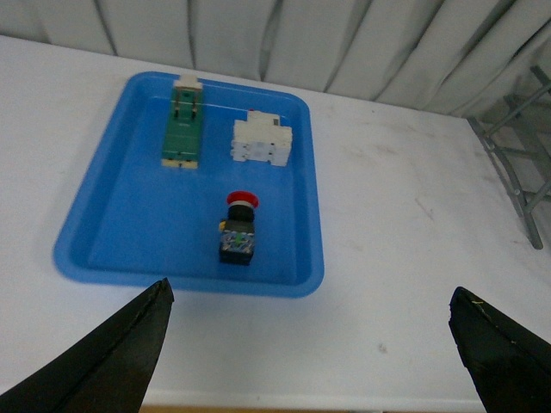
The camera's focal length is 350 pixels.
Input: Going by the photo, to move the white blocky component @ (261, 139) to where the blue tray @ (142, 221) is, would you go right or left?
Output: Left.
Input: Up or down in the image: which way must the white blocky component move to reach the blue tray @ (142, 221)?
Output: Down.
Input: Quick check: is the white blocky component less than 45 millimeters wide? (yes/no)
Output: No.
